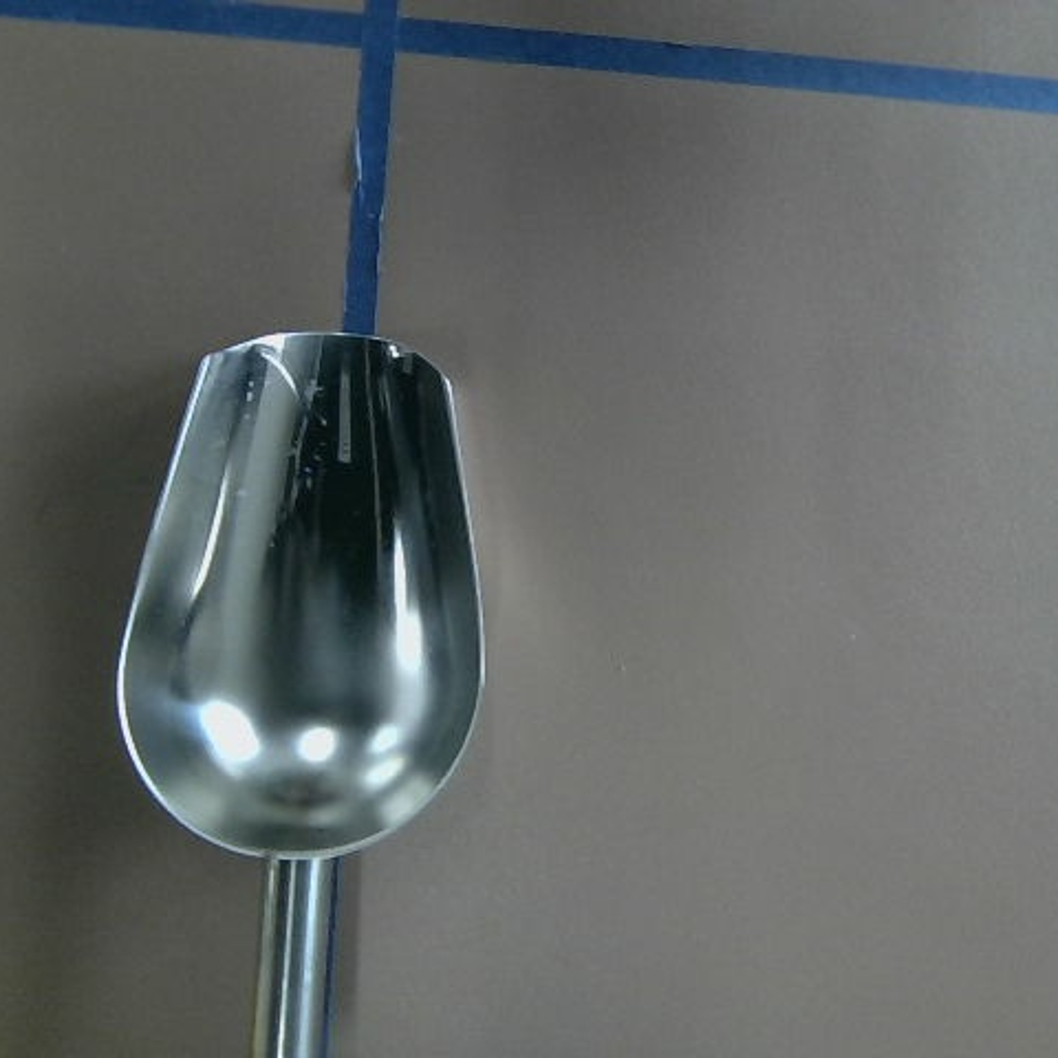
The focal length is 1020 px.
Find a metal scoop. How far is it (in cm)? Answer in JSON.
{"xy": [307, 640], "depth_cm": 28.9}
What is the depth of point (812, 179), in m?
0.314
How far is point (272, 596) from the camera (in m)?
0.289
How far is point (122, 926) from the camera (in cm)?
32.6
